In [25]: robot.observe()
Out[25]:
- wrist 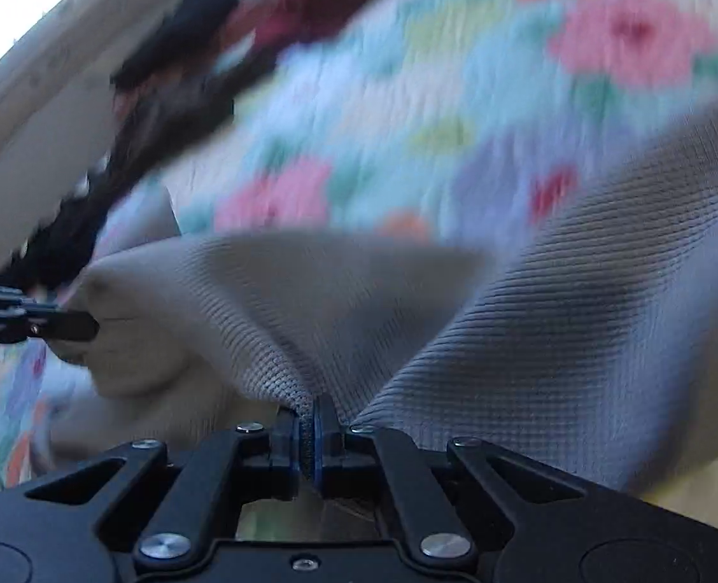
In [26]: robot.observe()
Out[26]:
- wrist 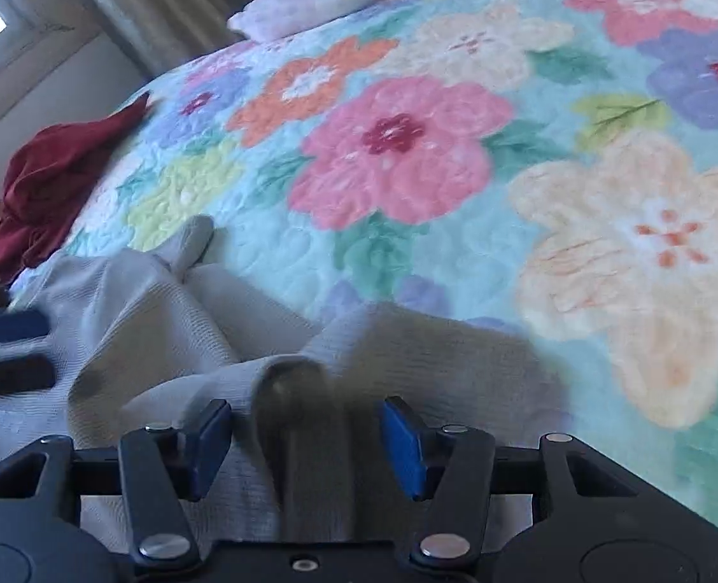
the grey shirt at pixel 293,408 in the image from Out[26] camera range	14 centimeters
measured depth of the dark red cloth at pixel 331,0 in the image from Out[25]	63 centimeters
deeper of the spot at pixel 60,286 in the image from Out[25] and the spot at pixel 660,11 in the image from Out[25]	The spot at pixel 60,286 in the image from Out[25]
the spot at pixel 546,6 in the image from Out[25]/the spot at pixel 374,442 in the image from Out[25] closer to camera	The spot at pixel 374,442 in the image from Out[25]
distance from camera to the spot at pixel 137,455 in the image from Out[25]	8 centimeters
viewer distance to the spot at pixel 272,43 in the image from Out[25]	67 centimeters
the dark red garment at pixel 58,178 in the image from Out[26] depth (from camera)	53 centimeters
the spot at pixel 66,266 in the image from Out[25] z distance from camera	57 centimeters
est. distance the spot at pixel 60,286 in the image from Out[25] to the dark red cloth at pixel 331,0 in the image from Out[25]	59 centimeters
